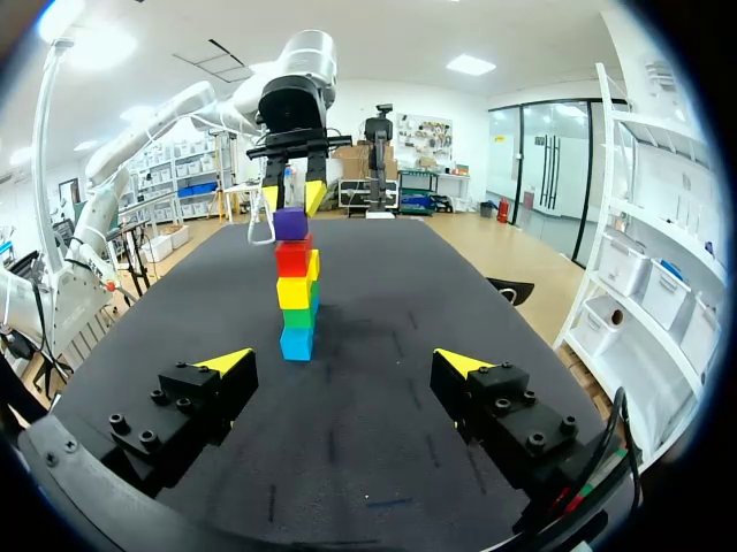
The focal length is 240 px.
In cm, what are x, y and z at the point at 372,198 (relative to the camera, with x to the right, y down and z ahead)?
(23.8, -81.7, 279.7)

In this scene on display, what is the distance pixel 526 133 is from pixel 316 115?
187.52 inches

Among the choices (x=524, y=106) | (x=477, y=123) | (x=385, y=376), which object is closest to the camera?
(x=385, y=376)

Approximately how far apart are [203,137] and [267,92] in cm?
472.7

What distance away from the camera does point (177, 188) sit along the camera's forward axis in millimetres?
3775

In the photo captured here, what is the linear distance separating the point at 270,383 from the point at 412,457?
0.514 ft

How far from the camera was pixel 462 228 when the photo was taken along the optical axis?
3.399 metres

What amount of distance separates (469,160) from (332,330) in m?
5.200

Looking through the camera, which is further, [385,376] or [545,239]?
[545,239]

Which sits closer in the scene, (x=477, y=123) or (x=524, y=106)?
(x=524, y=106)

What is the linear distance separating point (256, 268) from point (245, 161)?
4429 mm

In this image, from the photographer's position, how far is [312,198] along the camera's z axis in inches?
9.76

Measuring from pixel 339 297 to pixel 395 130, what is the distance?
14.952ft

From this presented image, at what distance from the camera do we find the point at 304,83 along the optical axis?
0.680ft

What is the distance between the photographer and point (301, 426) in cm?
17.9

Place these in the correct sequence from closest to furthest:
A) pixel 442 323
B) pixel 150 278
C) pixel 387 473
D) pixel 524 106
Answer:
1. pixel 387 473
2. pixel 442 323
3. pixel 150 278
4. pixel 524 106

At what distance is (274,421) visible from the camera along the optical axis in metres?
0.181

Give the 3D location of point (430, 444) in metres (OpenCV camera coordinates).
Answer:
(0.066, 0.152, 0.159)

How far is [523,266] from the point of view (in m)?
2.219

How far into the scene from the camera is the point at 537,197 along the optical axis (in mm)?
3142

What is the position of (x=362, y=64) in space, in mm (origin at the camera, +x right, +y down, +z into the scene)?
(168, -3485, 3104)

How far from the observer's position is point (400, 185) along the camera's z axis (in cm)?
415.0
